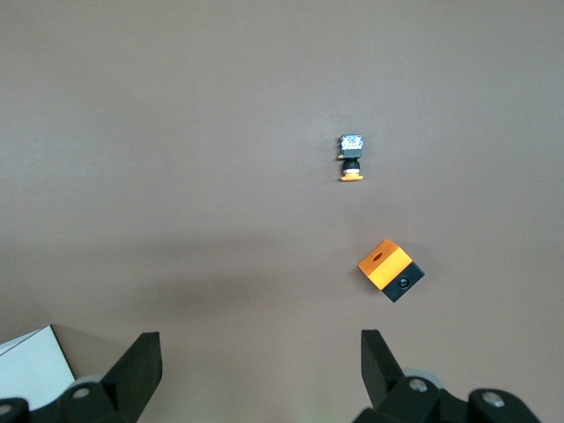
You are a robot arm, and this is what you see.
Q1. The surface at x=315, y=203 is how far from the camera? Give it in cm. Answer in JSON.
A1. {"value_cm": 61.5}

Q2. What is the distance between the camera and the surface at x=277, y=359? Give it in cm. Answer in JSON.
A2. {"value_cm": 64.8}

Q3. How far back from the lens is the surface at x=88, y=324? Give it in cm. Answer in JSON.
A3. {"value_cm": 64.0}

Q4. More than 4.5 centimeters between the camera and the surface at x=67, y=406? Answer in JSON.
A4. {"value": true}

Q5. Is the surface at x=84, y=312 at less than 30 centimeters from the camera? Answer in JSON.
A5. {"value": false}

